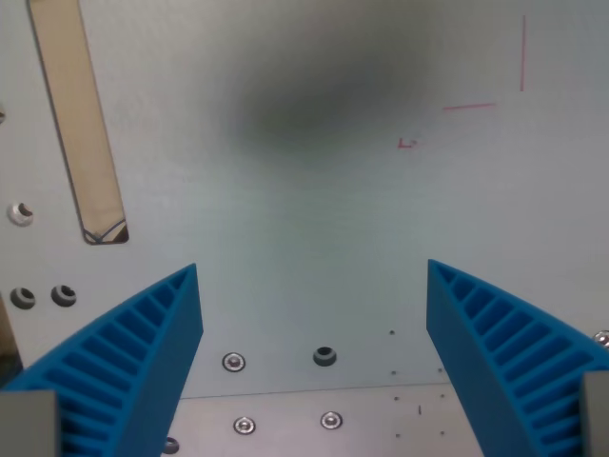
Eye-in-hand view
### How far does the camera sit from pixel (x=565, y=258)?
The camera is separated from pixel (x=565, y=258) by 41 centimetres.

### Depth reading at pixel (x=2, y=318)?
Pixel (x=2, y=318) is at a depth of 44 centimetres.

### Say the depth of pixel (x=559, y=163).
Relative to the camera, pixel (x=559, y=163) sits at a depth of 38 centimetres.

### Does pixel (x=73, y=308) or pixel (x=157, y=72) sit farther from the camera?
Of pixel (x=73, y=308) and pixel (x=157, y=72), the one farther from the camera is pixel (x=73, y=308).

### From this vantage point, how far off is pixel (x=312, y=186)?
The estimated depth of pixel (x=312, y=186) from the camera is 39 centimetres.

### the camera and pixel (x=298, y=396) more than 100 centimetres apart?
no

